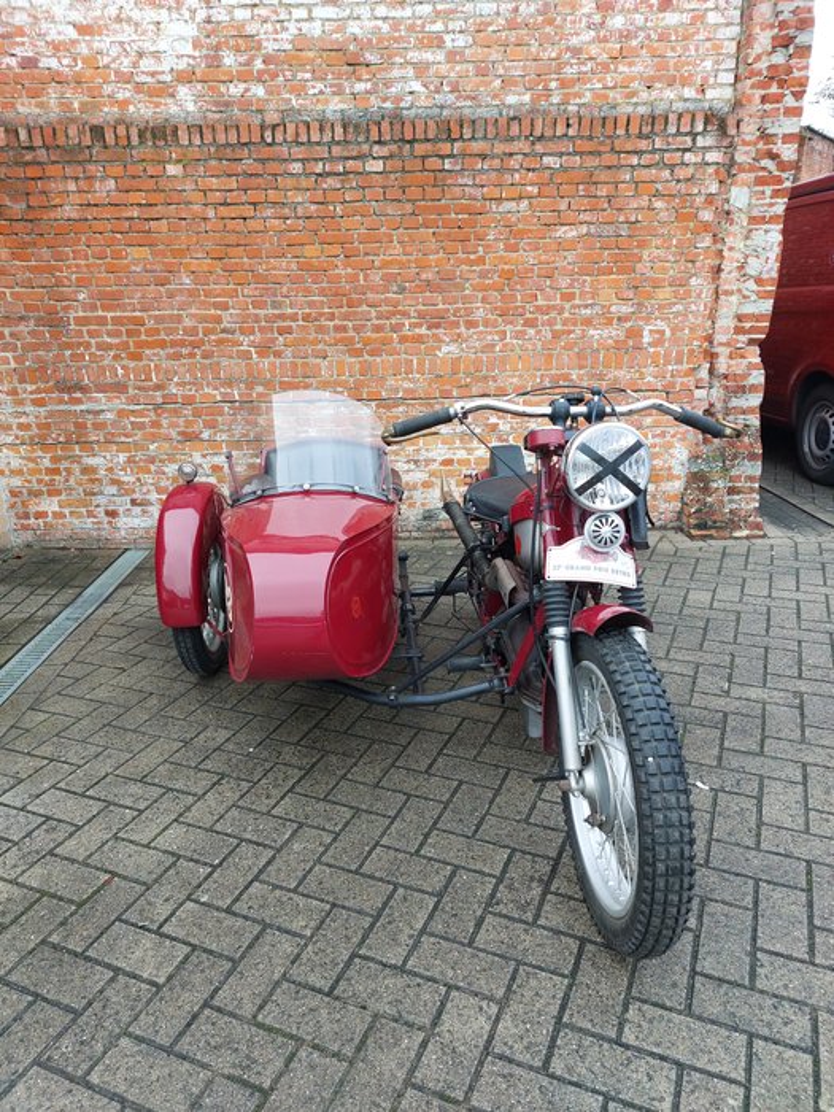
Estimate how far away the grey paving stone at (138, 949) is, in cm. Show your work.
Endpoints: (99, 938), (175, 970)
Physical size ≈ 24.2 cm
Apparent size = sqrt((175 - 99)^2 + (970 - 938)^2) = 82 px
Focal length ≈ 720 px
Distance from the camera = focal length * physical size / apparent size = 720 * 24.2 / 82 = 212.5 cm
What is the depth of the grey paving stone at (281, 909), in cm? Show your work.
Endpoints: (241, 896), (320, 921)
Physical size ≈ 26.2 cm
Apparent size = sqrt((320 - 241)^2 + (921 - 896)^2) = 83 px
Distance from the camera = focal length * physical size / apparent size = 720 * 26.2 / 83 = 227.3 cm
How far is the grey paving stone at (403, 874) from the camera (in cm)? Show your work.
Endpoints: (366, 860), (447, 881)
Physical size ≈ 28.0 cm
Apparent size = sqrt((447 - 366)^2 + (881 - 860)^2) = 84 px
Distance from the camera = focal length * physical size / apparent size = 720 * 28.0 / 84 = 240.0 cm
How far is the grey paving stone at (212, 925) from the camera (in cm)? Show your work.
Endpoints: (172, 916), (251, 942)
Physical size ≈ 25.3 cm
Apparent size = sqrt((251 - 172)^2 + (942 - 916)^2) = 83 px
Distance from the camera = focal length * physical size / apparent size = 720 * 25.3 / 83 = 219.5 cm
